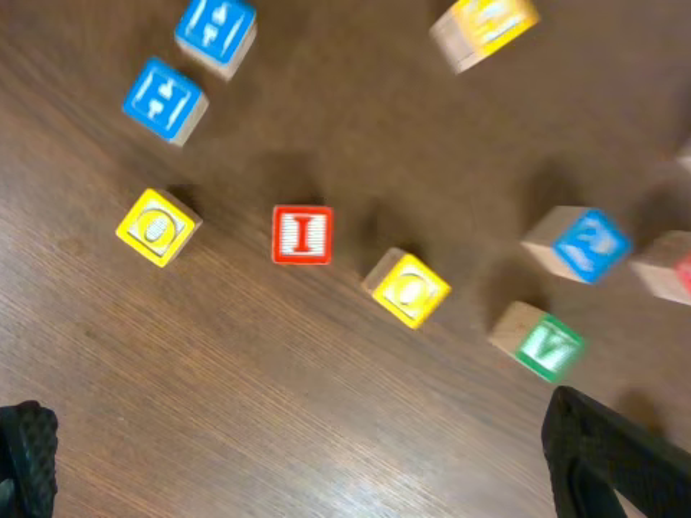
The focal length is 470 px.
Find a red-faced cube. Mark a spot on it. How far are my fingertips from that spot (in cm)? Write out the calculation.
Where the fingertips would meet: at (281, 424), depth ≈ 9.5 cm
Red-faced cube: at (303, 223), depth ≈ 24.2 cm
Ahead = object depth − fingertip depth = 24.2 − 9.5 = 14.7 cm
Right of the fingertips ≈ 0.9 cm
Down from the fingertips ≈ -5.2 cm
Distance = √(ahead² + right² + down²) = √(14.7² + 0.9² + (-5.2)²) = 15.6 cm
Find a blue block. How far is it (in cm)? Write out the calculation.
Location: (593, 245)
Edges: (571, 268), (613, 225)
Size in pixels = √((613 − 571)² + (268 − 225)²) = 60 px
True size ≈ 3.2 cm
Depth = focal length × true size ÷ size in pixels = 470 × 3.2 ÷ 60 = 25.1 cm
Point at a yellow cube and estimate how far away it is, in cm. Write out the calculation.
Location: (405, 287)
Edges: (388, 308), (424, 265)
Size in pixels = √((424 − 388)² + (308 − 265)²) = 56 px
True size ≈ 3.0 cm
Depth = focal length × true size ÷ size in pixels = 470 × 3.0 ÷ 56 = 25.2 cm
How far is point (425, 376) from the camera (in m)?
0.29
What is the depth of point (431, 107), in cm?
26.8
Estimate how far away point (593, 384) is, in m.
0.29
